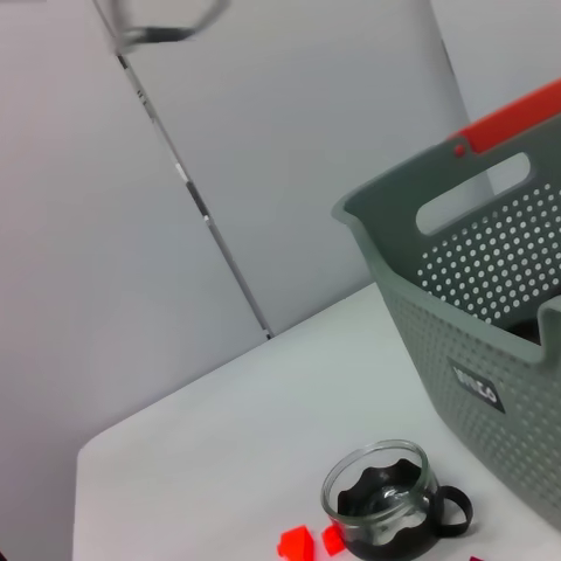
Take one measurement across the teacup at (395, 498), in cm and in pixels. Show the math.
Physical size ≈ 7.0 cm
Opposite edges: (338, 527), (436, 479)
Size in the image = √((436 − 338)² + (527 − 479)²) = 109 px
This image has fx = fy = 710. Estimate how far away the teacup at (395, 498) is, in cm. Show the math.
Distance from the camera = focal length × physical size ÷ size in the image = 710 × 7.0 ÷ 109 = 45.6 cm
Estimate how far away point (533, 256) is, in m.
0.608
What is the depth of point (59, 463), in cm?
80.3
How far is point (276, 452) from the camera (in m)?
0.621
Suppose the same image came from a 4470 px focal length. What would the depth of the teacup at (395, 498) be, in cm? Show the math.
Distance from the camera = focal length × physical size ÷ size in the image = 4470 × 7.0 ÷ 109 = 287.1 cm
